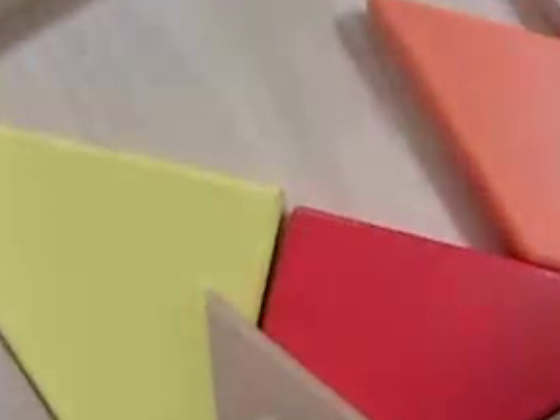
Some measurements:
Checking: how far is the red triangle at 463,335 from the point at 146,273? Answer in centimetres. ~5.0 centimetres
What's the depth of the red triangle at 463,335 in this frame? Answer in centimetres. ~13.4 centimetres
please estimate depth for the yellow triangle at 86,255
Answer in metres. ~0.139 metres
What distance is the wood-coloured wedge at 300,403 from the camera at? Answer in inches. ~5.2 inches
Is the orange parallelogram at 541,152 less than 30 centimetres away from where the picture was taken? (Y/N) Y
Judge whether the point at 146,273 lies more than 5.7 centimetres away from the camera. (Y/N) Y
